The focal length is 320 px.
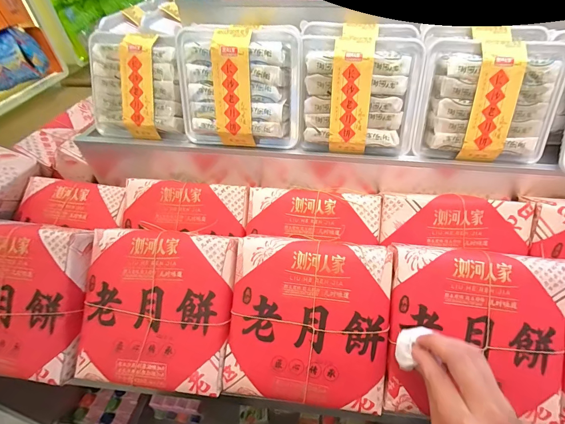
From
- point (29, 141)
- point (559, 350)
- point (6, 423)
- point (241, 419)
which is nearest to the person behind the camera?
point (559, 350)

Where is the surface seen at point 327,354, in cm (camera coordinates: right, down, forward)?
(5.3, 16.4, 36.6)

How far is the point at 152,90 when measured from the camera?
475 mm

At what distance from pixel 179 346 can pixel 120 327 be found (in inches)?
3.11

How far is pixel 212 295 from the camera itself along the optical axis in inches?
15.63

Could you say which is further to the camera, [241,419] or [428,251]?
[241,419]

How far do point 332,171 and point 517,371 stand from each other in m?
0.347

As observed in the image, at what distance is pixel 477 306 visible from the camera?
1.114 feet

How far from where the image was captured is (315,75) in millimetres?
413

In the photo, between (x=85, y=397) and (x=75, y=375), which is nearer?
(x=75, y=375)

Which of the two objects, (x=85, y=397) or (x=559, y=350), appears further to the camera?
(x=85, y=397)

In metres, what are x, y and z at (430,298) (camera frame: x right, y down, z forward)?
(0.167, 0.097, 0.348)

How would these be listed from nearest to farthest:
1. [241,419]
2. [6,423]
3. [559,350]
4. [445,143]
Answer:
[559,350] < [445,143] < [241,419] < [6,423]

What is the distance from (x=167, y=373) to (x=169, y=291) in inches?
3.81

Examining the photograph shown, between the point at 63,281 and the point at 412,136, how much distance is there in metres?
0.490

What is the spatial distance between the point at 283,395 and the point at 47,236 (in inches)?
13.58

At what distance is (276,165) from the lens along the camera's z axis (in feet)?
1.642

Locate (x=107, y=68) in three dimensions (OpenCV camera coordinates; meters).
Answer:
(-0.253, -0.209, 0.488)

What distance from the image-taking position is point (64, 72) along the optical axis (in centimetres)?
194.9

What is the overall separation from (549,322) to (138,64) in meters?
0.612

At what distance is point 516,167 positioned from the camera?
41.6cm

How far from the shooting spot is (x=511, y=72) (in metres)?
0.362

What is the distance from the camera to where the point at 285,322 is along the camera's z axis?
376mm
